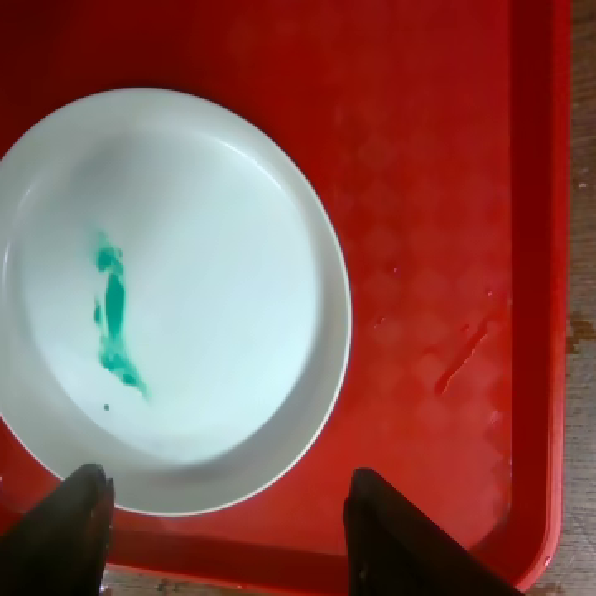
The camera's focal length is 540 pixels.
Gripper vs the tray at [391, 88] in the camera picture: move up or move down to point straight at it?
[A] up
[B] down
[A]
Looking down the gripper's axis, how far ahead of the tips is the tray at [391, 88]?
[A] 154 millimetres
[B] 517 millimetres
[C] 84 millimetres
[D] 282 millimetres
[A]
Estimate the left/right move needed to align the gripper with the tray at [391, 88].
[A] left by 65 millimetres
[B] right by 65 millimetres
[B]
